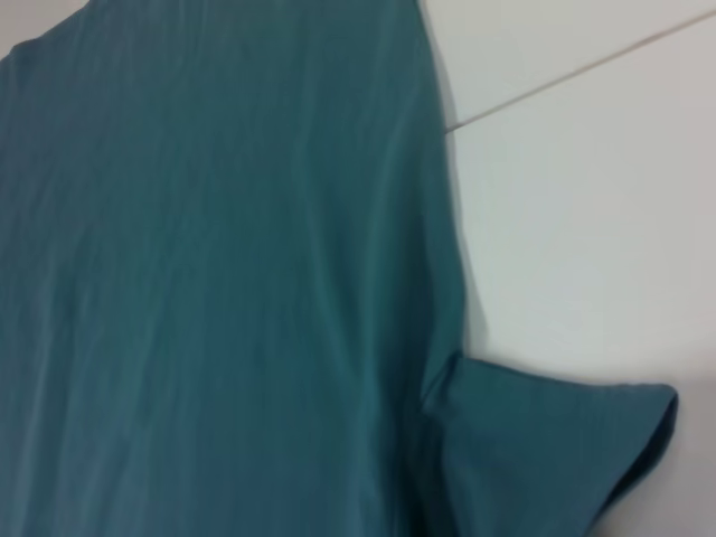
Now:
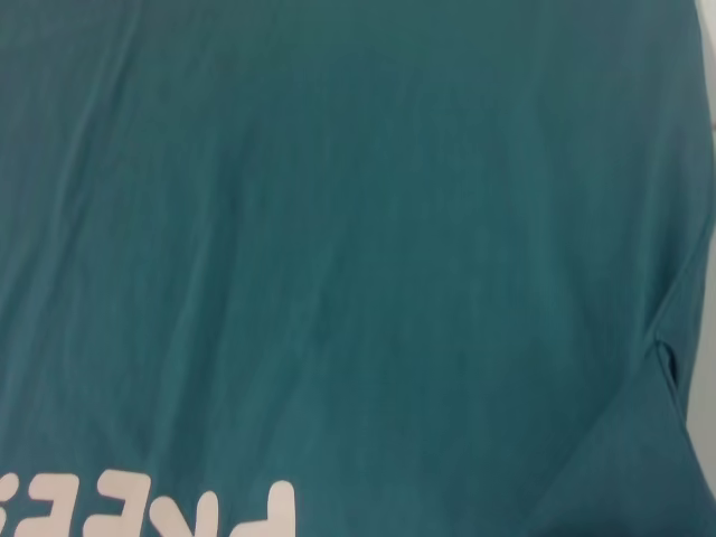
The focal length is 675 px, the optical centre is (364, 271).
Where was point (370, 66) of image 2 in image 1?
[178, 156]
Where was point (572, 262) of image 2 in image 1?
[347, 278]
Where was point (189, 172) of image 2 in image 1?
[34, 293]
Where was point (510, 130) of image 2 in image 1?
[291, 177]
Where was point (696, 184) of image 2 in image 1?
[439, 180]
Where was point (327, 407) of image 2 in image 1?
[151, 478]
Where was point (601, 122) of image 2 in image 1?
[360, 150]
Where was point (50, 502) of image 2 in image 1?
out of view
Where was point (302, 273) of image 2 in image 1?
[128, 356]
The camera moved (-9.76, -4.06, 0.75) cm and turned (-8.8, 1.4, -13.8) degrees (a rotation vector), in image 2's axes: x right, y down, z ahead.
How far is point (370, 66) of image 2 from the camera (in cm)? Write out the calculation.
Same point in image 1: (178, 156)
Lens distortion: small
With the camera's turn undone = (178, 156) rotated by (8.8, -1.4, 13.8) degrees = (199, -1)
Parallax in x = 199 - 370 = -171 px
Pixels from centre = 199 - 364 = -165 px
Depth = (focal length * move right - pixels from centre * move ahead) / parallax = (675 * (-9.76) - (-165) * 0.75) / (-171) = (-6588 - (-123.75)) / (-171) = -6464.25 / (-171) = 37.8 cm
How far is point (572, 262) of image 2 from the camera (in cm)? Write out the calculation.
Same point in image 1: (347, 278)
Lens distortion: small
With the camera's turn undone = (347, 278) rotated by (8.8, -1.4, 13.8) degrees = (342, 168)
Parallax in x = 342 - 572 = -230 px
Pixels from centre = 342 - 364 = -22 px
Depth = (focal length * move right - pixels from centre * move ahead) / parallax = (675 * (-9.76) - (-22) * 0.75) / (-230) = (-6588 - (-16.5)) / (-230) = -6571.5 / (-230) = 28.6 cm
